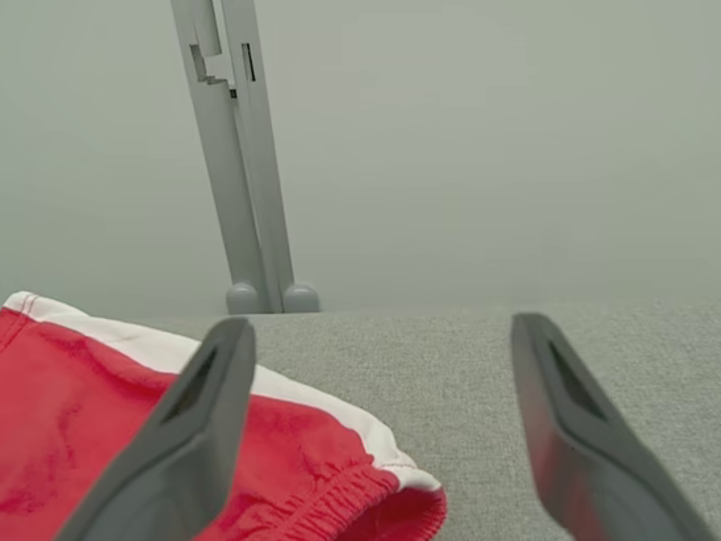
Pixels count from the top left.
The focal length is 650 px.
Measured from the camera, the spot at (92, 288) is 76 centimeters away.
From where the picture was taken, the spot at (198, 141) is about 67 centimeters away.
The distance from the camera to the spot at (654, 359) is 34 centimeters.
The depth gap between the spot at (578, 411) and the farther spot at (544, 67) is 51 centimeters.
The spot at (167, 264) sits 74 centimeters from the camera.
The distance between the camera and the spot at (66, 260) comes out to 75 centimeters.
The direct distance between the spot at (92, 288) and the spot at (198, 141) works out to 23 centimeters.
